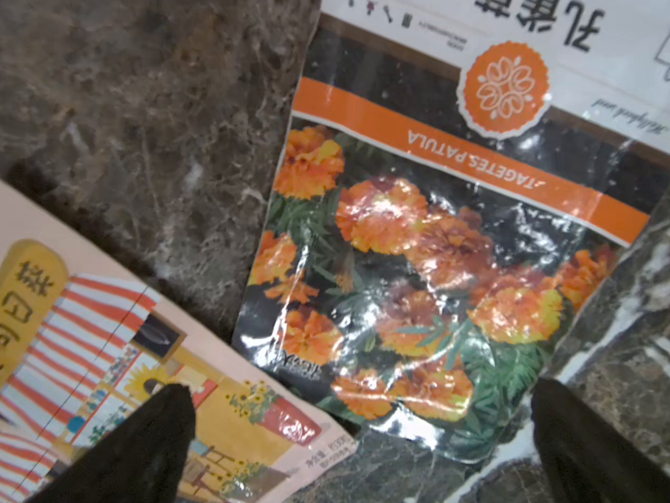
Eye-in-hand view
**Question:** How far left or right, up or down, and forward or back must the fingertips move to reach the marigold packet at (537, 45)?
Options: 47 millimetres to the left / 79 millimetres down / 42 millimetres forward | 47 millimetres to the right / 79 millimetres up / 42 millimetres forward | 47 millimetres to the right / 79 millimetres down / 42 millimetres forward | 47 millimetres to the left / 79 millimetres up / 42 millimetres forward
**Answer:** 47 millimetres to the right / 79 millimetres up / 42 millimetres forward

